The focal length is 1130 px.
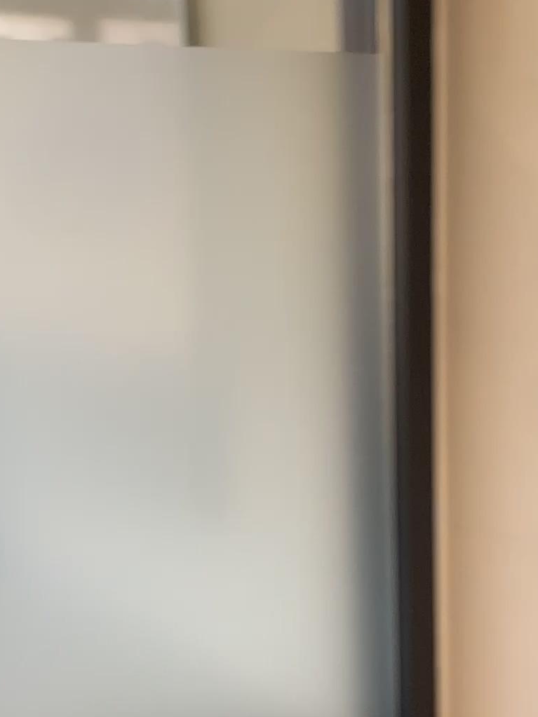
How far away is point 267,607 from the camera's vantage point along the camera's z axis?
1.40 m

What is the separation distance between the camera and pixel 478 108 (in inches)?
55.3

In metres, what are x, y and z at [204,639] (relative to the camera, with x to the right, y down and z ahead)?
(-0.08, 0.34, 1.34)

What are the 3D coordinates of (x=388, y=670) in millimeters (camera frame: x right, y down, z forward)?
(166, 432, 1539)

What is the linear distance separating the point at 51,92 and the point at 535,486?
73 cm

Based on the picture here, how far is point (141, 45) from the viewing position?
131 centimetres

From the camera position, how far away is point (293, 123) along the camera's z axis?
54.4 inches

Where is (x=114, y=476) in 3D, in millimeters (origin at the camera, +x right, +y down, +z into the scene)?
(-172, 131, 1248)

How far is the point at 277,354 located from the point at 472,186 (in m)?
0.32

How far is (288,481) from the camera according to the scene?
54.8 inches

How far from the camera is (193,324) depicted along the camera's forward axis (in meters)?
1.29

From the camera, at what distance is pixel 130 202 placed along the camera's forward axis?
1228mm

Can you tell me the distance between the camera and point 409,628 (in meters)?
1.53

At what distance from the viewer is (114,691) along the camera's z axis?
4.17 feet
